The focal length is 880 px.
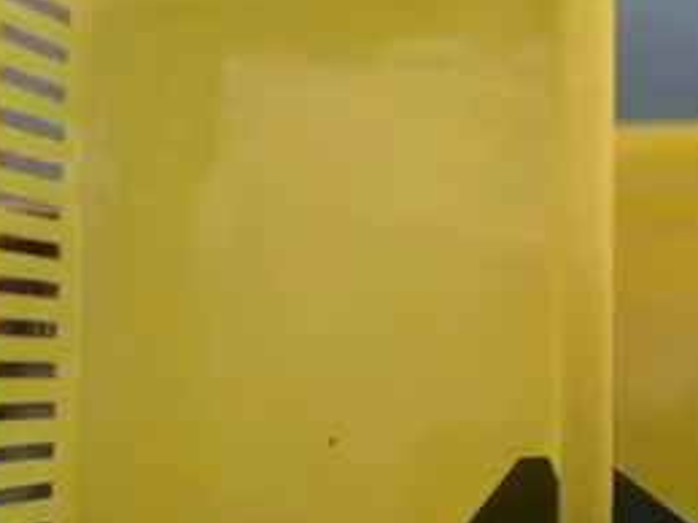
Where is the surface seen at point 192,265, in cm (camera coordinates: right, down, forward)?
(-3.0, 0.1, 18.1)

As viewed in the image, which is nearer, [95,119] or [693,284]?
[95,119]

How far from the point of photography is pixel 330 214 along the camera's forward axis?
172 millimetres

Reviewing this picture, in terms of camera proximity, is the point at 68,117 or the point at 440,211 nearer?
the point at 440,211

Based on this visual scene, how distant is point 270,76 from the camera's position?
182 millimetres

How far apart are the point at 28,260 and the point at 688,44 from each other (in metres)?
0.40

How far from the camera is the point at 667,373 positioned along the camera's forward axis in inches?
10.52

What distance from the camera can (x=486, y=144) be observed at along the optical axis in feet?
0.54

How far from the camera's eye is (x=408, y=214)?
16.6cm

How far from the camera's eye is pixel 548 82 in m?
0.16

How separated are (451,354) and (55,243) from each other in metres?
0.09

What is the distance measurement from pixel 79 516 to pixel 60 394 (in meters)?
0.03

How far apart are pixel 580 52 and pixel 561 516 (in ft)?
0.15

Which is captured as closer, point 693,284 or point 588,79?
point 588,79

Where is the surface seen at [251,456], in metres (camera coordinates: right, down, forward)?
(-0.018, 0.038, 0.169)

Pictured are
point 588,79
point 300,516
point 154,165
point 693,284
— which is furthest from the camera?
point 693,284

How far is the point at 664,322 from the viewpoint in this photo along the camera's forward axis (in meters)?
0.27

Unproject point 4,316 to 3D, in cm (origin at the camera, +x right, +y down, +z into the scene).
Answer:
(-6.5, 1.1, 17.9)

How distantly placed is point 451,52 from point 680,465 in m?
0.16

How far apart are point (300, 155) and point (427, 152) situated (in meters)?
0.03

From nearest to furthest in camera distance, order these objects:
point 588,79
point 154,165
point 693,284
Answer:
point 588,79 < point 154,165 < point 693,284

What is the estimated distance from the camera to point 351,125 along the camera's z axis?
0.571 feet

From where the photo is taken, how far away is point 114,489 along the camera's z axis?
0.18 metres
